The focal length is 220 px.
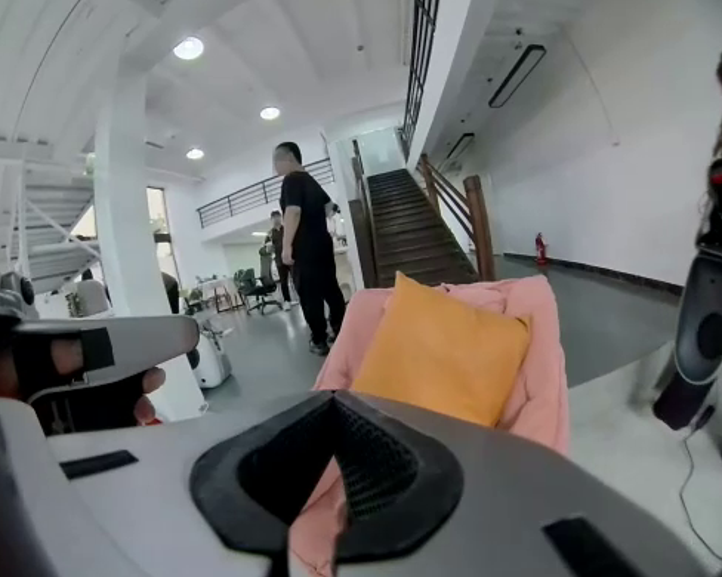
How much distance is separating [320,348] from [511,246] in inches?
155.50

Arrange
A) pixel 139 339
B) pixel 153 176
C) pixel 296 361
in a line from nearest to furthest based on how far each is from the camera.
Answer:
pixel 139 339, pixel 296 361, pixel 153 176

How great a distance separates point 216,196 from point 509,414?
875.6cm

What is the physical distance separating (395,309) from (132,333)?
52.3cm

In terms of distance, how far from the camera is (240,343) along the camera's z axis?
219.9 centimetres

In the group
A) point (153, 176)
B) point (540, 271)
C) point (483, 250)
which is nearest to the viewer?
point (483, 250)

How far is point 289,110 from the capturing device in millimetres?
5148

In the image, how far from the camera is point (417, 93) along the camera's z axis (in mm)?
3155

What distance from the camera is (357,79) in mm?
4650

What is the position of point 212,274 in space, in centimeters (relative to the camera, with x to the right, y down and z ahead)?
(-518.6, -47.5, 680.9)

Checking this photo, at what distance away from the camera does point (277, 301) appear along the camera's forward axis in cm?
390.4

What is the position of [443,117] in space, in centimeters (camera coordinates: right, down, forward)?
(123.1, -241.3, 266.7)

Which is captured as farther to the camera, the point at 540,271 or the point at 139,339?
the point at 540,271

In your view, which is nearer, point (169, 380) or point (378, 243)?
point (169, 380)

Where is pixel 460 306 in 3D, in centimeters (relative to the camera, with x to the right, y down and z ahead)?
(24.1, 4.5, 52.4)

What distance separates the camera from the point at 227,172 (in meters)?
6.31

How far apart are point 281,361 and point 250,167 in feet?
23.44

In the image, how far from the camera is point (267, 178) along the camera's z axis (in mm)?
6316

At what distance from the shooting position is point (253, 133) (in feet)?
18.32

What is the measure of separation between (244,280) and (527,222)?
4.98 m

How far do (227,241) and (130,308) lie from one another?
743.1 centimetres

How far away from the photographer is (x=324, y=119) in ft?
19.22

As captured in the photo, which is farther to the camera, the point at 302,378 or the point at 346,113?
the point at 346,113
